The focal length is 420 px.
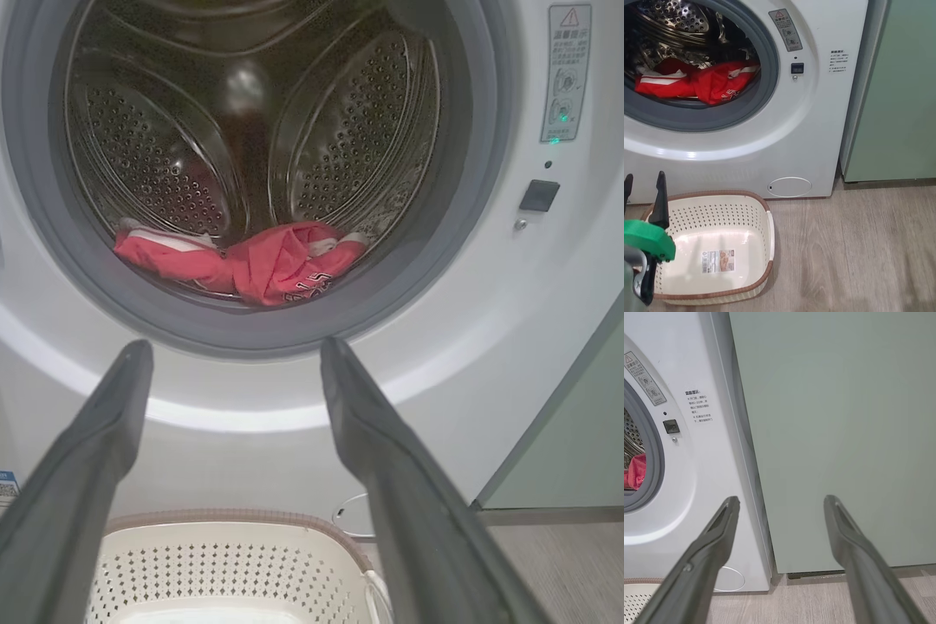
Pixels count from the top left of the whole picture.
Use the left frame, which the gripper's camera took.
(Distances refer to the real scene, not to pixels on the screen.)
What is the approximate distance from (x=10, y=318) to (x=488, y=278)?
1.341ft

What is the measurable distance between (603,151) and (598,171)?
0.047 ft

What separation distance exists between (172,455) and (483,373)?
0.32 meters

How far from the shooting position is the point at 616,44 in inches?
11.30

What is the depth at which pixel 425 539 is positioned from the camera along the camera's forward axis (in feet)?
0.20

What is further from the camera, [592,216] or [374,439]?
[592,216]

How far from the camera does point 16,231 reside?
0.973ft

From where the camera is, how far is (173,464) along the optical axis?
1.439 feet

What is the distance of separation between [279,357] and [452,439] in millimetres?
213

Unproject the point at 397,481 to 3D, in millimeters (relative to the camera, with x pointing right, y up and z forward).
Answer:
(14, -28, 70)

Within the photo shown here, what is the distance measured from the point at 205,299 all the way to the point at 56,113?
20.2 centimetres

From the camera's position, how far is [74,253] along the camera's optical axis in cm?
31.5

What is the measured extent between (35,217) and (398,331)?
316 mm

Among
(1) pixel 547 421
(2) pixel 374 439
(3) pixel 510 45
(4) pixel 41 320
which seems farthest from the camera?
(1) pixel 547 421

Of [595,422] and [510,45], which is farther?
[595,422]

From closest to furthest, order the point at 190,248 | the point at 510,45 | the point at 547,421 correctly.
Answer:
1. the point at 510,45
2. the point at 190,248
3. the point at 547,421

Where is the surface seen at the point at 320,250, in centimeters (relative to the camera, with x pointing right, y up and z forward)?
(0.7, 6.3, 43.8)

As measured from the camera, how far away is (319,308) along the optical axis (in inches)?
15.69

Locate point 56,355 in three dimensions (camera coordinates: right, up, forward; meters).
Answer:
(-0.232, -0.038, 0.357)

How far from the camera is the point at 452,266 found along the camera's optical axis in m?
0.37

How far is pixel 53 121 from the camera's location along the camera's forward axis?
0.880 feet

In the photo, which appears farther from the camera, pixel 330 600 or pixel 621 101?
pixel 330 600

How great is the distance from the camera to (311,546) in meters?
0.46
